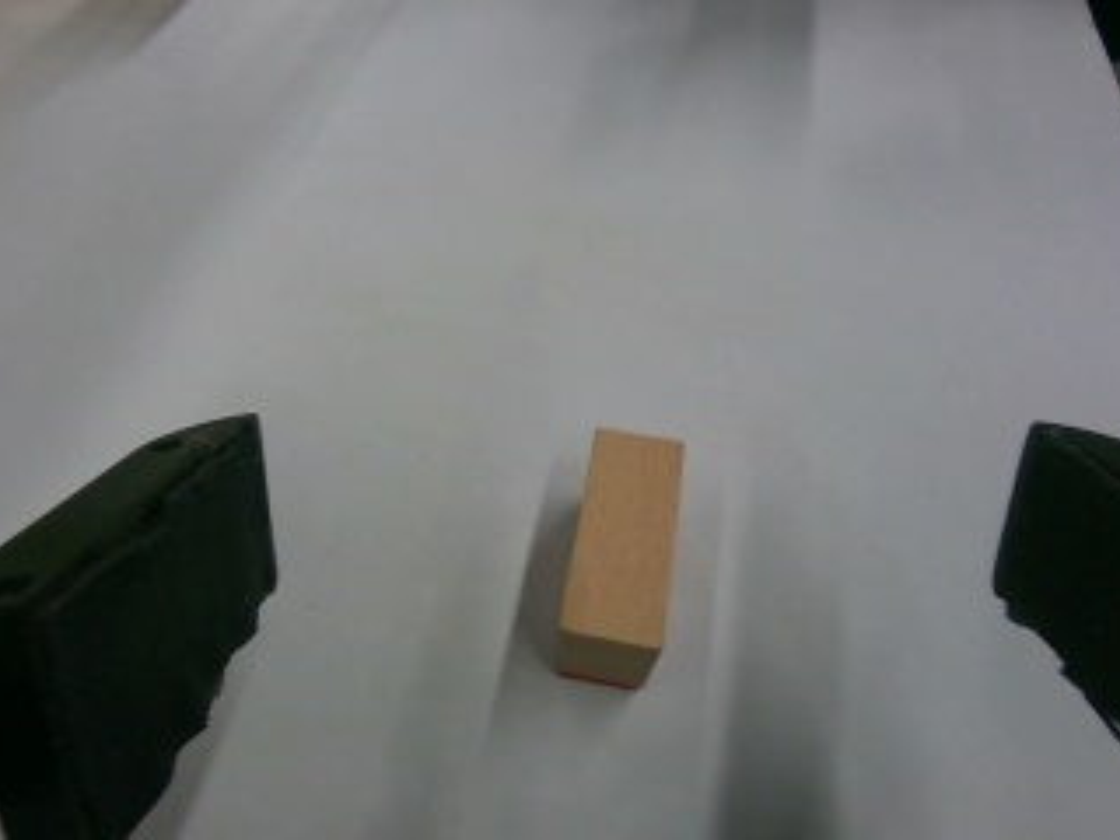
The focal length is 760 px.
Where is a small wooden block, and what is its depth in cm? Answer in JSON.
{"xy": [617, 589], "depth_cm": 11.1}
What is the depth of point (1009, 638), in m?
0.137
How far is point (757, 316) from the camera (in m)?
0.177
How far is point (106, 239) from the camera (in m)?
0.179
